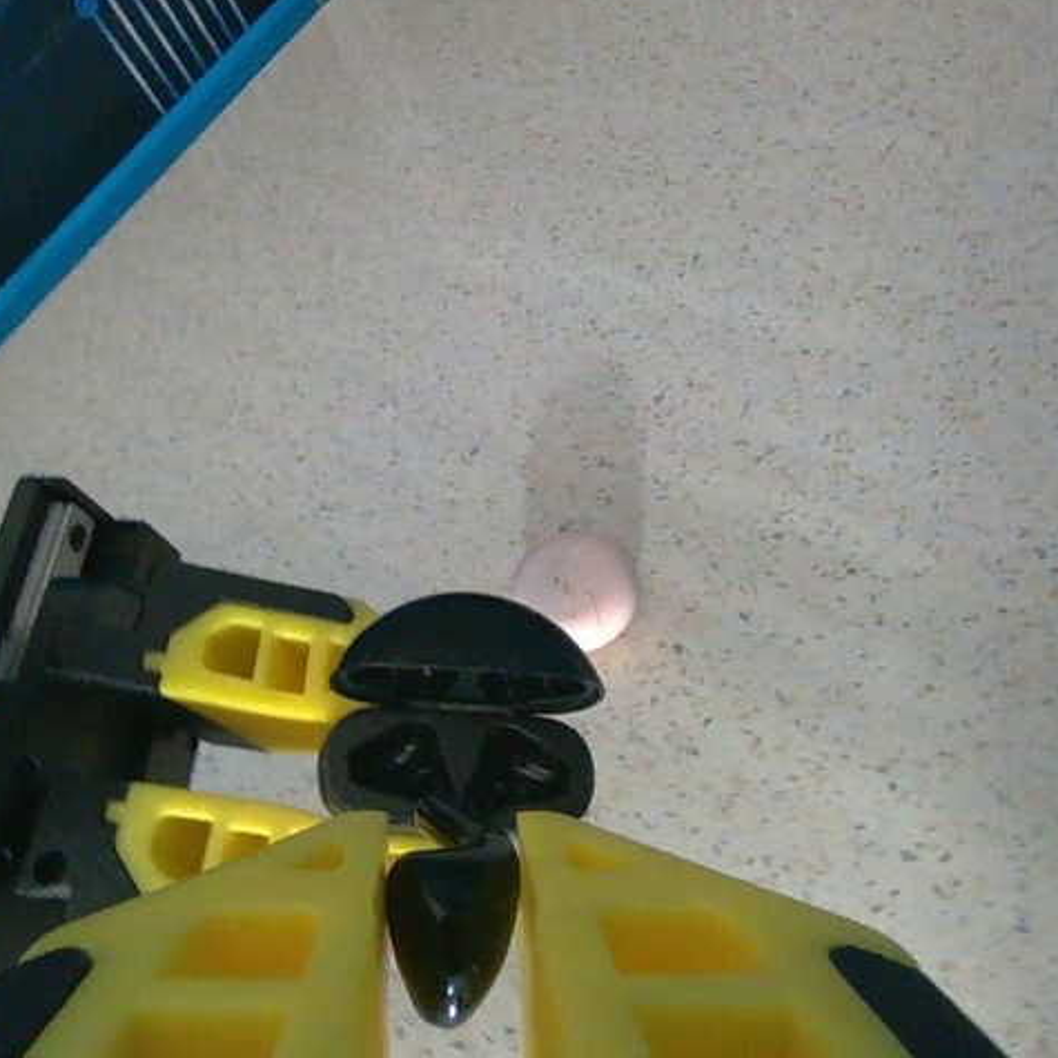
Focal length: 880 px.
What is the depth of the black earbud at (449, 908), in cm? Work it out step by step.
Real size ≈ 1.6 cm
Edge pixels: (410, 997), (484, 832)
Apparent size = sqrt((484 - 410)^2 + (997 - 832)^2) = 181 px
Depth = focal length * real size / apparent size = 880 * 1.6 / 181 = 7.8 cm
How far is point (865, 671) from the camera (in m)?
0.293
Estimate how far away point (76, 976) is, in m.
0.060
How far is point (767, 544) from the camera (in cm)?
32.9
